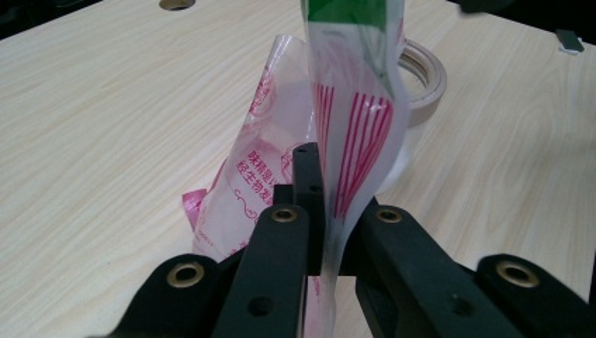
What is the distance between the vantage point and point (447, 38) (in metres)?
0.38

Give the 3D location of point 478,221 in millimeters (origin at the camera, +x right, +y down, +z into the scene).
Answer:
(135, 39, 227)

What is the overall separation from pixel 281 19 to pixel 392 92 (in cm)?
37.9

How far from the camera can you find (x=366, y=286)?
0.254ft

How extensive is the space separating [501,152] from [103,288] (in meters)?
0.33

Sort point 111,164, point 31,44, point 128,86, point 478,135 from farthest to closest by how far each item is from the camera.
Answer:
point 31,44
point 128,86
point 478,135
point 111,164

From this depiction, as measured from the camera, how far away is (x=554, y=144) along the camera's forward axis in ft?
0.91

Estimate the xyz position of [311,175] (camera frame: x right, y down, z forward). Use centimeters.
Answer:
(0.4, 0.2, 9.4)

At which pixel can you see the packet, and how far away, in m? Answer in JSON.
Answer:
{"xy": [352, 119], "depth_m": 0.076}

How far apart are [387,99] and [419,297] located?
0.139ft

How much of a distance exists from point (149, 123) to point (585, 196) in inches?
14.77

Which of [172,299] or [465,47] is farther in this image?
[465,47]

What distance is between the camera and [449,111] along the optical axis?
29.9cm

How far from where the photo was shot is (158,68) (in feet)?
1.09

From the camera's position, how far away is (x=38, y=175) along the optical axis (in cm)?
24.3

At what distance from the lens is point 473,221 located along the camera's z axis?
227 millimetres

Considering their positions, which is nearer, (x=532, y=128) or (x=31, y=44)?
(x=532, y=128)

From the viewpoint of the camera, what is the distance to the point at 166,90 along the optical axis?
0.31 m
